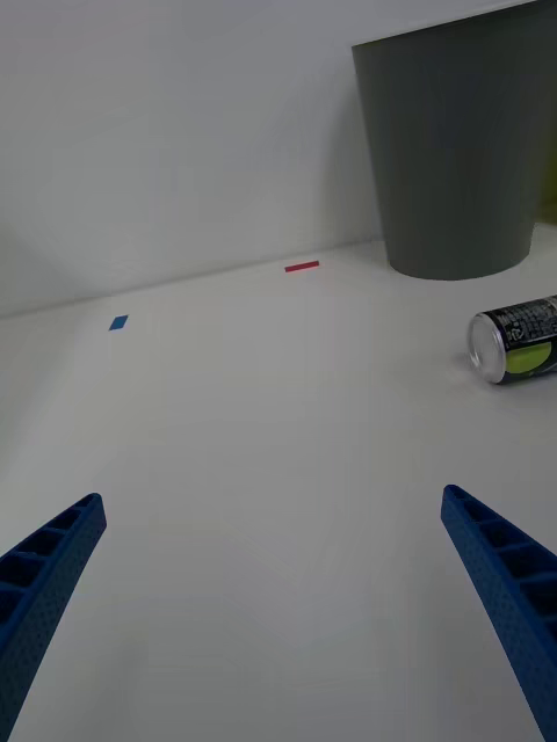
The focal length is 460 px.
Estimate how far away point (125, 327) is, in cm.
55.9
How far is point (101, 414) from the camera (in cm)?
40.9
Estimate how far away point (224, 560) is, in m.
0.251
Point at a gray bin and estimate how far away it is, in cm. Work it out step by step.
Location: (458, 150)
Edges: (453, 22), (494, 273)
Apparent size = √((494 - 453)² + (273 - 22)²) = 254 px
Real size ≈ 23.1 cm
Depth = focal length · real size / apparent size = 460 · 23.1 / 254 = 41.8 cm
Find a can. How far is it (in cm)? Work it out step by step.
Location: (518, 344)
Edges: (508, 306), (525, 379)
Apparent size = √((525 - 508)² + (379 - 306)²) = 75 px
Real size ≈ 5.4 cm
Depth = focal length · real size / apparent size = 460 · 5.4 / 75 = 33.1 cm
